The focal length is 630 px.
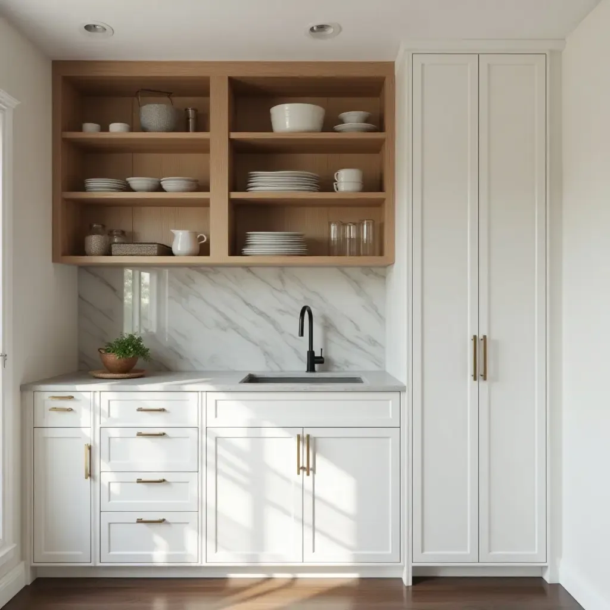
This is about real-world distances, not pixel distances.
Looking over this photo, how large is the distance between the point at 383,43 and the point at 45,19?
4.81 ft

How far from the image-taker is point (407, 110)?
2.82 metres

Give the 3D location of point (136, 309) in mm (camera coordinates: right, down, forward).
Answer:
(-930, 25, 3461)

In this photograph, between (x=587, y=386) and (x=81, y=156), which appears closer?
(x=587, y=386)

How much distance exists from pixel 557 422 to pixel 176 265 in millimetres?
2065

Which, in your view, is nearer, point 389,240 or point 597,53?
point 597,53

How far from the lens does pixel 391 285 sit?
10.6ft

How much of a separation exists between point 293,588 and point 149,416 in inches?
39.6

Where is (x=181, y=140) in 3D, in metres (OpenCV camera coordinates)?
(-0.61, -0.82, 3.13)

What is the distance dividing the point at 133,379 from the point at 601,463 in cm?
210

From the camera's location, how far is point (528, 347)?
2.83 meters

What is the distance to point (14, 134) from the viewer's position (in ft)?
8.96

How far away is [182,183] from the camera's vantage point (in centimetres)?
317

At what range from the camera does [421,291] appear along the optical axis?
2.83 metres

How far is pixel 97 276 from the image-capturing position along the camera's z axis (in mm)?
3469

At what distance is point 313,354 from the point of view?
3336 millimetres

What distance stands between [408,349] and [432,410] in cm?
30

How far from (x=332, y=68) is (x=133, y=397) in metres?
1.83

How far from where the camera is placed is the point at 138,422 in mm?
2855

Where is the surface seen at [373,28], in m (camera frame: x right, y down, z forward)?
(0.30, -1.20, 2.72)

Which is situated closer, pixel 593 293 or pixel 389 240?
pixel 593 293
